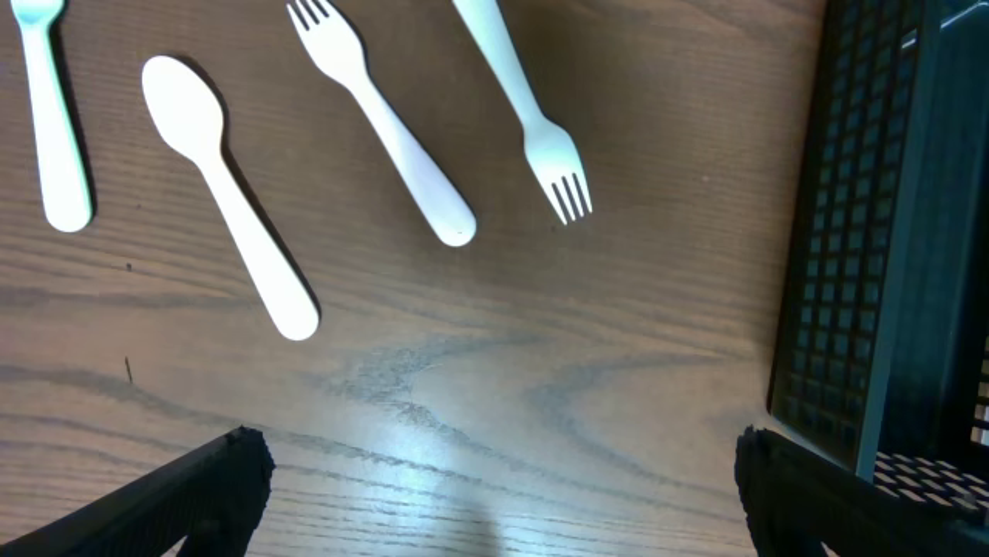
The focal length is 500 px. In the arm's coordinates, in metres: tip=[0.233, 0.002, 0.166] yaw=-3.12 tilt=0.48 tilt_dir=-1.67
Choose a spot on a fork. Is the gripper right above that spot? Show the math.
Fork: at (328, 36)
Going straight down, the gripper lands at: (475, 349)
Error right in the image ≈ -0.080 m
Error up in the image ≈ 0.166 m
Image right, in the arm's axes = (cos(yaw), sin(yaw)) = (cos(-3.12), sin(-3.12)) = (-1.000, -0.022)
Image up, in the arm's axes = (-sin(yaw), cos(yaw)) = (0.022, -1.000)
Move = error right × image right + error up × image up = -0.080 × (-1.000, -0.022) + 0.166 × (0.022, -1.000) = (0.084, -0.164) m
Target = tip + move = (0.233, 0.002) + (0.084, -0.164) = (0.317, -0.162) m
Distance to move = √(0.084² + (-0.164)²) = 0.184 m
Lined up (within 0.02 m)? 0.184 ≥ 0.02, so no
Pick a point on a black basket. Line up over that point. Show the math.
Black basket: at (881, 379)
Going straight down, the gripper lands at: (475, 349)
Error right in the image ≈ 0.161 m
Error up in the image ≈ -0.001 m
Image right, in the arm's axes = (cos(yaw), sin(yaw)) = (cos(-3.12), sin(-3.12)) = (-1.000, -0.022)
Image up, in the arm's axes = (-sin(yaw), cos(yaw)) = (0.022, -1.000)
Move = error right × image right + error up × image up = 0.161 × (-1.000, -0.022) + (-0.001) × (0.022, -1.000) = (-0.161, -0.003) m
Target = tip + move = (0.233, 0.002) + (-0.161, -0.003) = (0.072, -0.001) m
Distance to move = √((-0.161)² + (-0.003)²) = 0.161 m
Lined up before the move (within 0.02 m)? 0.161 ≥ 0.02, so no
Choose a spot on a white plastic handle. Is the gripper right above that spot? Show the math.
White plastic handle: at (289, 304)
Going straight down, the gripper lands at: (475, 349)
Error right in the image ≈ -0.099 m
Error up in the image ≈ 0.024 m
Image right, in the arm's axes = (cos(yaw), sin(yaw)) = (cos(-3.12), sin(-3.12)) = (-1.000, -0.022)
Image up, in the arm's axes = (-sin(yaw), cos(yaw)) = (0.022, -1.000)
Move = error right × image right + error up × image up = -0.099 × (-1.000, -0.022) + 0.024 × (0.022, -1.000) = (0.100, -0.022) m
Target = tip + move = (0.233, 0.002) + (0.100, -0.022) = (0.333, -0.020) m
Distance to move = √(0.100² + (-0.022)²) = 0.102 m
Lined up (within 0.02 m)? 0.102 ≥ 0.02, so no
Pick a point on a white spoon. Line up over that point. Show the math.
White spoon: at (183, 105)
Going straight down, the gripper lands at: (475, 349)
Error right in the image ≈ -0.155 m
Error up in the image ≈ 0.127 m
Image right, in the arm's axes = (cos(yaw), sin(yaw)) = (cos(-3.12), sin(-3.12)) = (-1.000, -0.022)
Image up, in the arm's axes = (-sin(yaw), cos(yaw)) = (0.022, -1.000)
Move = error right × image right + error up × image up = -0.155 × (-1.000, -0.022) + 0.127 × (0.022, -1.000) = (0.158, -0.124) m
Target = tip + move = (0.233, 0.002) + (0.158, -0.124) = (0.391, -0.122) m
Distance to move = √(0.158² + (-0.124)²) = 0.201 m
Lined up before the move (within 0.02 m)? 0.201 ≥ 0.02, so no
